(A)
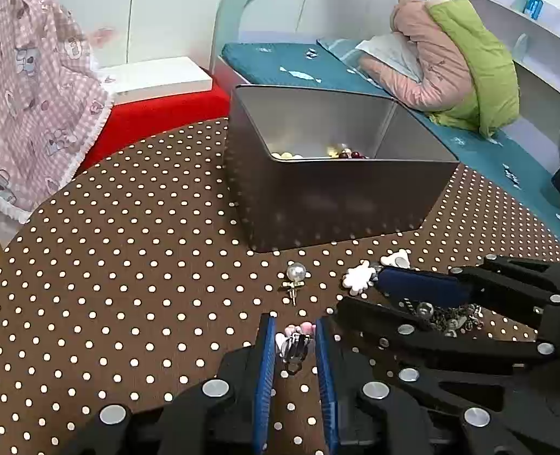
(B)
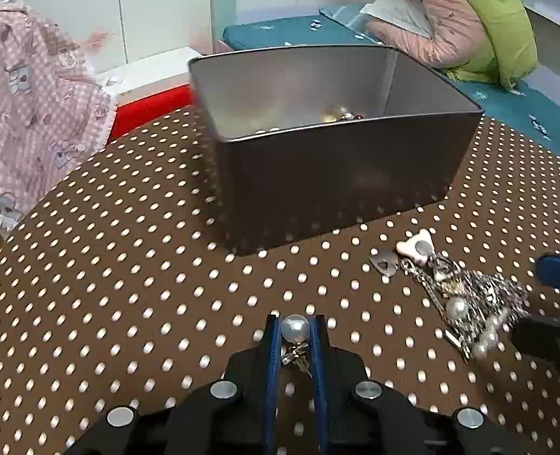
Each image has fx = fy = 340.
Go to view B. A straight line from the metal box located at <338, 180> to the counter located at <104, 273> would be 0.127 meters long.
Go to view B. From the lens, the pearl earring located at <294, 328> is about 0.122 meters away.
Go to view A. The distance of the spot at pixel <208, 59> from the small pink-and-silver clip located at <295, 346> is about 1.505 meters.
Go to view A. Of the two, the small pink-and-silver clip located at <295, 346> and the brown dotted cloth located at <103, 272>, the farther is the brown dotted cloth.
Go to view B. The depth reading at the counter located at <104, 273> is 0.157 meters.
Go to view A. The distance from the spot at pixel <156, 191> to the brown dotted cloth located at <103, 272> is 0.076 meters.
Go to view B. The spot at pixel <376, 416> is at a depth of 0.067 meters.
